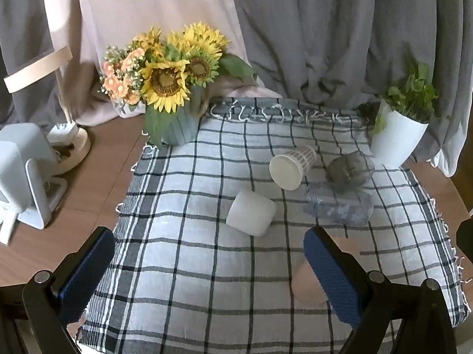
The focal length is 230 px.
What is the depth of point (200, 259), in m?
0.34
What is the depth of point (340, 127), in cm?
57.9
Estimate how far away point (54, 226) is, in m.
0.40
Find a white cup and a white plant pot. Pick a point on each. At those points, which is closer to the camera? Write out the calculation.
White cup: pixel (252, 212), depth ≈ 34.1 cm
White plant pot: pixel (392, 146), depth ≈ 42.5 cm
Comparison: 34.1 < 42.5
Closer to the camera: white cup
